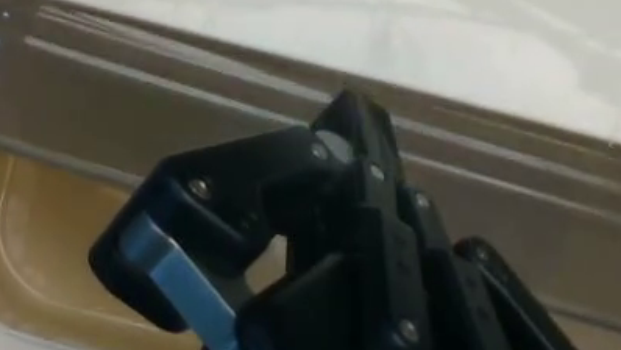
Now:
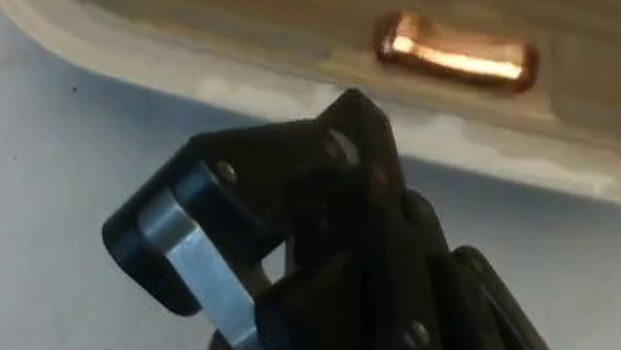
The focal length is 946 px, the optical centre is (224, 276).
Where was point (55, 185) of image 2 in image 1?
out of view
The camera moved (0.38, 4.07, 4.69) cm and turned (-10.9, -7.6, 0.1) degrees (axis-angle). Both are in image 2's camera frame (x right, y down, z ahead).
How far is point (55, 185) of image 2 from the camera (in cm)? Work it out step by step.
Match in image 1: out of view, so can't triangulate
Depth ≈ 48.6 cm
